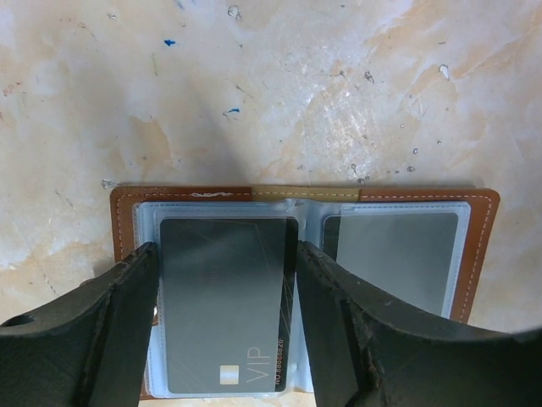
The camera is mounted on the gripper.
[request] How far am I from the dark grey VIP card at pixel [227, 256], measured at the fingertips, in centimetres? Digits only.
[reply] 0.3
